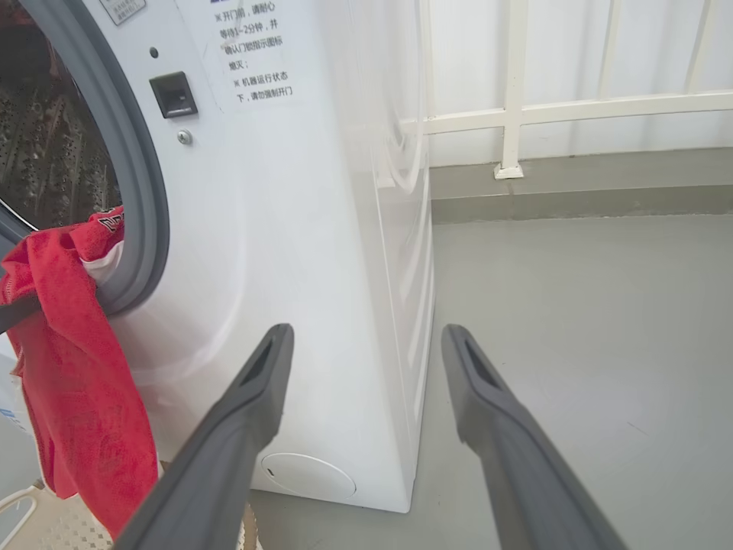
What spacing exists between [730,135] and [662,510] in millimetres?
1071

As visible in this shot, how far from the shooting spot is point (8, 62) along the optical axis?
0.482 metres

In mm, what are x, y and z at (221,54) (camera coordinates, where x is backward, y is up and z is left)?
(-176, 102, 67)

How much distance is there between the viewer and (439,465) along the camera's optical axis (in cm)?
47.4

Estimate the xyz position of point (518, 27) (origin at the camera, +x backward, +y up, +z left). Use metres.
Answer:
(-0.902, 0.571, -0.351)

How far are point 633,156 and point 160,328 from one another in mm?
1230

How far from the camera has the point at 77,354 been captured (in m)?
0.294

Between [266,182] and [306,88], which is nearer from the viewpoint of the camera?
[306,88]

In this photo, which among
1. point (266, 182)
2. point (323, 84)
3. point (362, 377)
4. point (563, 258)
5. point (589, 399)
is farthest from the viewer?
point (563, 258)

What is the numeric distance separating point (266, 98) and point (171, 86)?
65 millimetres

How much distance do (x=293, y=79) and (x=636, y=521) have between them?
20.93 inches

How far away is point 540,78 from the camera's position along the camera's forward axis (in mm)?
991

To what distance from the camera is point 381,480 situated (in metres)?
0.366

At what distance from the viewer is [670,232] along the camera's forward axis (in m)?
0.849

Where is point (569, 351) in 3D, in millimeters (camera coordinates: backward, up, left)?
(-608, -125, -330)

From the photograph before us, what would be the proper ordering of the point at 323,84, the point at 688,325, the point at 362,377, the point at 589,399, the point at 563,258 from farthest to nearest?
1. the point at 563,258
2. the point at 688,325
3. the point at 589,399
4. the point at 362,377
5. the point at 323,84

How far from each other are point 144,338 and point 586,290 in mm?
747

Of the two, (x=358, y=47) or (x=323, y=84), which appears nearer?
(x=323, y=84)

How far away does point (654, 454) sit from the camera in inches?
17.51

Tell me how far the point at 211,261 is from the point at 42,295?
13.9 centimetres

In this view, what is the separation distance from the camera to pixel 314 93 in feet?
0.584

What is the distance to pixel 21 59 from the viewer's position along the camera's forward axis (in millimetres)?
501
